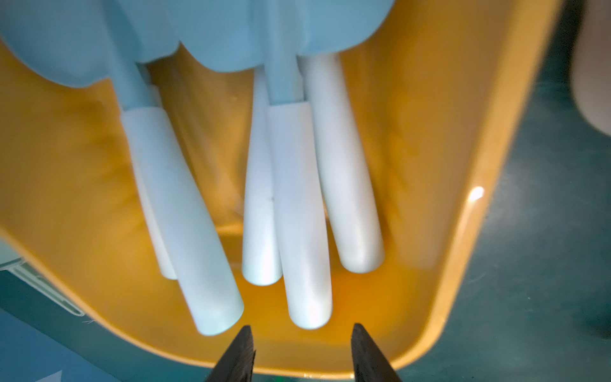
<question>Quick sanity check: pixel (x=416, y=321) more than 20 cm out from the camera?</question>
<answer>No</answer>
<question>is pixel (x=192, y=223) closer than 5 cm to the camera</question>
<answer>No</answer>
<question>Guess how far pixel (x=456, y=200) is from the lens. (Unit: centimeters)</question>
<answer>5.3 cm</answer>
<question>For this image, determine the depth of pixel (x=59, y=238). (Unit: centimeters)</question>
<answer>9.5 cm</answer>
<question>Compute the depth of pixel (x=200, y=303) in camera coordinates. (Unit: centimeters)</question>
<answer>10.4 cm</answer>
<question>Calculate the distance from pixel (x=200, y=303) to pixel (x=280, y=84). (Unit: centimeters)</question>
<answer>9.9 cm</answer>
